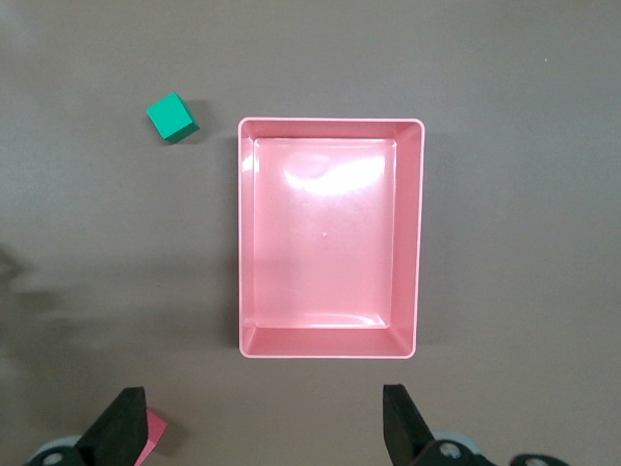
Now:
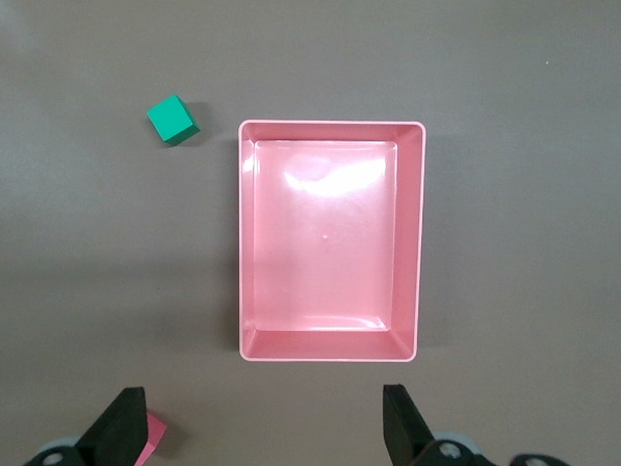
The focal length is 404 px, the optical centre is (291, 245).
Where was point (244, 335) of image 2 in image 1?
[244, 332]
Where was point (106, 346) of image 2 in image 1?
[106, 344]
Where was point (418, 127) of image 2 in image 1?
[417, 124]
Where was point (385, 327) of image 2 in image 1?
[384, 324]
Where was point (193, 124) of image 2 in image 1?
[193, 122]
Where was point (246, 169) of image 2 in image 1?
[245, 167]
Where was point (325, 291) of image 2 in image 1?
[324, 289]
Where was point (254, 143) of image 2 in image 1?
[253, 140]
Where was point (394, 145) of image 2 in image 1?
[393, 142]
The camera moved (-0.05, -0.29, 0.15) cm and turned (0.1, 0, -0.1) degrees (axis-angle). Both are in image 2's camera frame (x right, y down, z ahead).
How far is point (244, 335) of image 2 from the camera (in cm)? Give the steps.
Match in image 1: (244, 332)
Lens distortion: small
Without the rotation = (244, 332) rotated by (-0.1, 0, 0.1) degrees = (244, 333)
Disparity in y = 333 - 335 = -2 px, too small to triangulate
Estimated depth ≈ 58.2 cm
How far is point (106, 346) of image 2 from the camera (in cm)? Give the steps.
Match in image 1: (106, 344)
Lens distortion: small
Without the rotation = (106, 344) rotated by (-0.1, 0, 0.1) degrees = (106, 344)
Disparity in y = 344 - 346 = -2 px, too small to triangulate
Estimated depth ≈ 65.9 cm
